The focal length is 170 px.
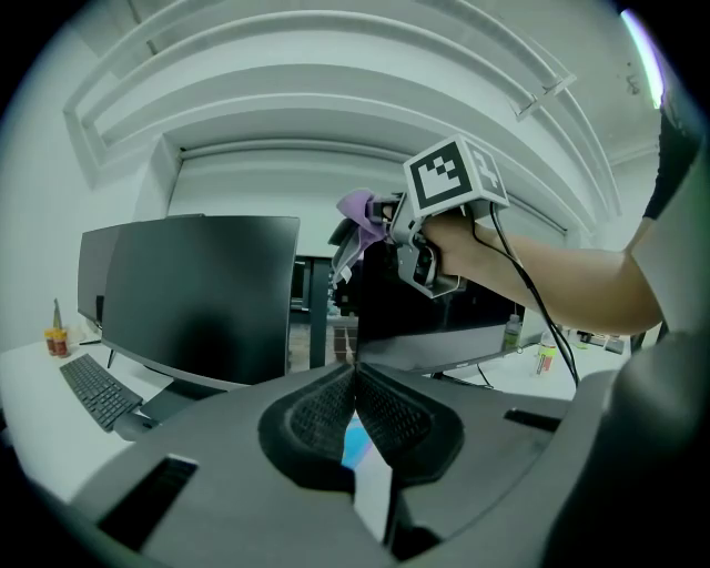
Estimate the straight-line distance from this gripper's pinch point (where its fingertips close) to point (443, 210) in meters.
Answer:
0.138

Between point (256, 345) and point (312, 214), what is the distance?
2.116 ft

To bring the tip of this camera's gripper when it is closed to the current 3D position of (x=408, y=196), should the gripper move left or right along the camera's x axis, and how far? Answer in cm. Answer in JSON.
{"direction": "right", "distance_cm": 4.6}

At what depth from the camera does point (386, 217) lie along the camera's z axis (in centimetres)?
21.8

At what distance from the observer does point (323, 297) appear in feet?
2.576

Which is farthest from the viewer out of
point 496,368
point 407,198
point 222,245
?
point 496,368

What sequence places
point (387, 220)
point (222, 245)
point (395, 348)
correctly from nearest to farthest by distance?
point (387, 220), point (222, 245), point (395, 348)

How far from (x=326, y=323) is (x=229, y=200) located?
79.1 centimetres

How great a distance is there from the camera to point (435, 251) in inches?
7.34

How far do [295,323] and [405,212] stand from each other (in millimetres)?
777

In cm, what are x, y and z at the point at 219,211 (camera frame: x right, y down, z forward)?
(-68.4, -34.6, 66.4)

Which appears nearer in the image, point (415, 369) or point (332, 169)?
point (415, 369)

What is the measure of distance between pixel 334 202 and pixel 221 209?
0.575 meters

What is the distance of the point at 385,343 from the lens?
372 mm

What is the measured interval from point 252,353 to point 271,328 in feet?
0.182

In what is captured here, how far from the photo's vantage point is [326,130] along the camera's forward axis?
2.149 ft

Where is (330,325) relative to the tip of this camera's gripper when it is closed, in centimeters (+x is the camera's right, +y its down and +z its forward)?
(-13.6, 16.5, 68.2)

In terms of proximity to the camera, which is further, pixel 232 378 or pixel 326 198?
pixel 326 198

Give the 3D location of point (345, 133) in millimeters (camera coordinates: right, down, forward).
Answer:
(-54, -735, 678)

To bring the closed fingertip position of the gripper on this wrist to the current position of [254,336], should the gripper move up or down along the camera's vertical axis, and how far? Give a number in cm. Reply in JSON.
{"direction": "down", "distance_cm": 4.3}

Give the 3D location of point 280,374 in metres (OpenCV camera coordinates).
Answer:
(-0.129, 0.159, 0.248)

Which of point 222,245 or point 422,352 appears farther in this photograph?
point 422,352

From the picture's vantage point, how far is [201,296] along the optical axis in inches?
9.55

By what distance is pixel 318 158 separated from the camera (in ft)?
2.438

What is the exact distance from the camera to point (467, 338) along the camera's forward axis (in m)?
0.424

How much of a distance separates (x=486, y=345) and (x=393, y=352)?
345 mm

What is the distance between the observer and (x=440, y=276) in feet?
0.676
